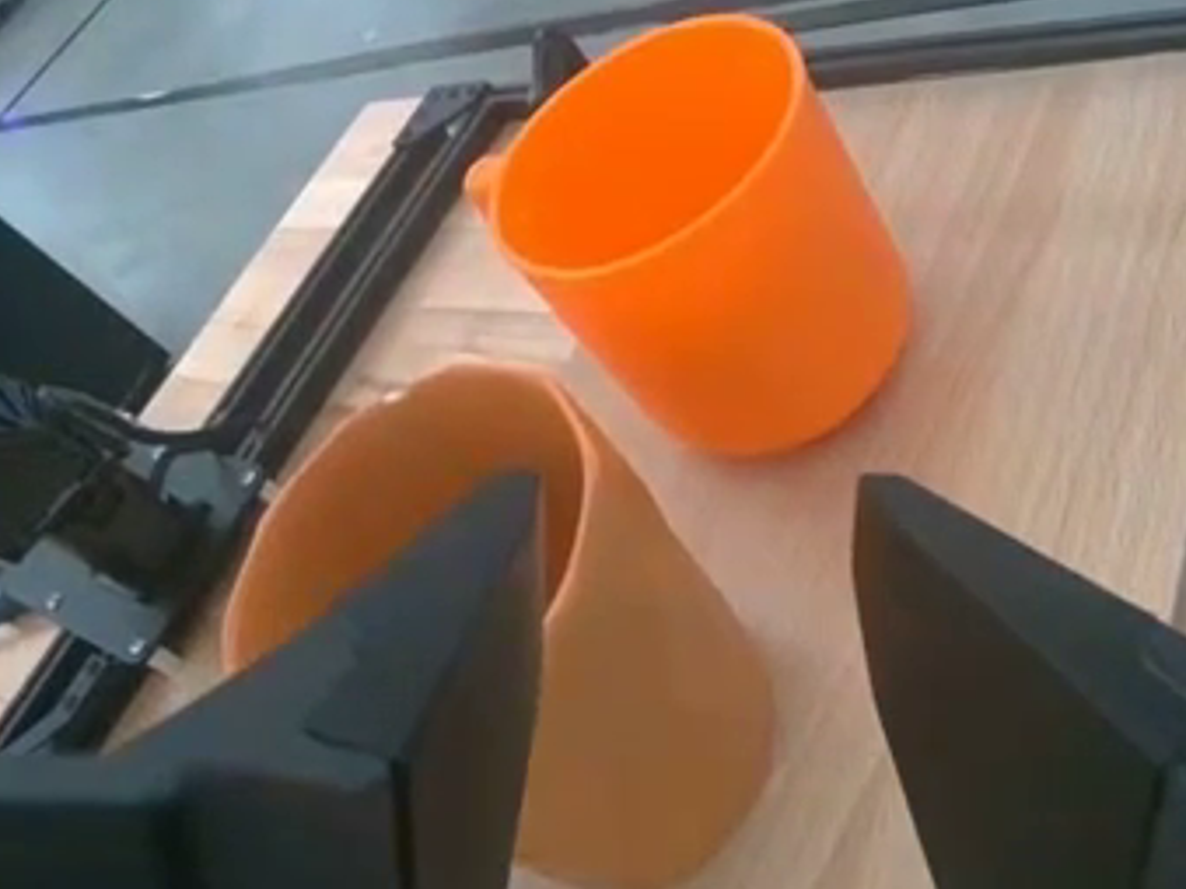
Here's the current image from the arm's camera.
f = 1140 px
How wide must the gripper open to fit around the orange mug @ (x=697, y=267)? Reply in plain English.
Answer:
The real-world width of the orange mug @ (x=697, y=267) is close to 3.2 in.
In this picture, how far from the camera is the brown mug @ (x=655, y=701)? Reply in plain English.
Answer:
In this image, the depth of the brown mug @ (x=655, y=701) is roughly 8.6 in.
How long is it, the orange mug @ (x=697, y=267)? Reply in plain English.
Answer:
The actual length of the orange mug @ (x=697, y=267) is close to 4.7 in.
